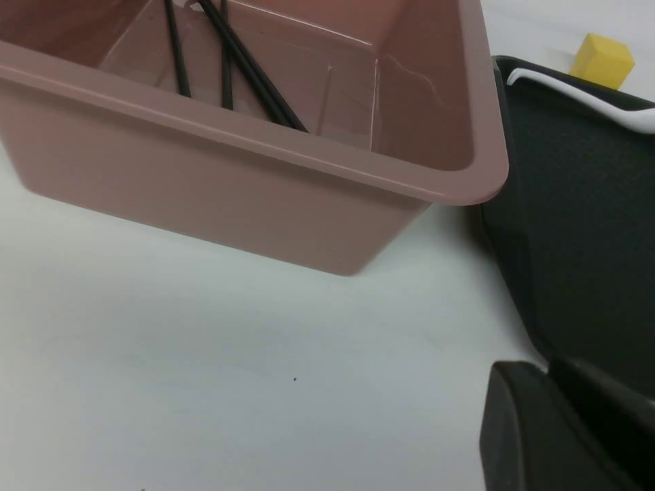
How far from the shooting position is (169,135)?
0.21m

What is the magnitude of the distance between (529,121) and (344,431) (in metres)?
0.29

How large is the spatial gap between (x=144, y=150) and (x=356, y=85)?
8.63 inches

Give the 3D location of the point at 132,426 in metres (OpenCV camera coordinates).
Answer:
(-0.068, 0.063, 0.211)

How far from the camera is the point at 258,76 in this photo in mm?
372

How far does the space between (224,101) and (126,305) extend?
15.6cm

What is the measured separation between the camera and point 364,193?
0.745ft

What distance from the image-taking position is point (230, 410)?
0.23 m

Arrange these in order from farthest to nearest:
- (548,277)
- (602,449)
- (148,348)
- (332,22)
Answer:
(332,22), (548,277), (148,348), (602,449)

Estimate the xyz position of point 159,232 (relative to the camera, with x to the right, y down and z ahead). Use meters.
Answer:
(-0.076, -0.006, 0.275)

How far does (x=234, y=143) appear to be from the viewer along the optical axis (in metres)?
0.20

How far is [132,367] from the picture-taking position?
226 mm

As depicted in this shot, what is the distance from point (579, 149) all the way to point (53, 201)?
334 mm

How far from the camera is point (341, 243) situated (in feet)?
0.86

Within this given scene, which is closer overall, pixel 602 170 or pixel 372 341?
pixel 372 341

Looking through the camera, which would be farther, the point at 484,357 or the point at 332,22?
the point at 332,22

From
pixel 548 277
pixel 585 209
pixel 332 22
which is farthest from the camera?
pixel 332 22

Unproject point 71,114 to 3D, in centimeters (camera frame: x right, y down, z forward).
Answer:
(-9.0, -4.6, 21.3)

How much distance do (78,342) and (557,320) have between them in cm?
21.7

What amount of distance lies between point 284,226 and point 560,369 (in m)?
0.16

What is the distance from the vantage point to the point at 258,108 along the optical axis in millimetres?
362

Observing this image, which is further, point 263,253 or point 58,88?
point 263,253

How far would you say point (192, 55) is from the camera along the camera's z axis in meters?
0.38
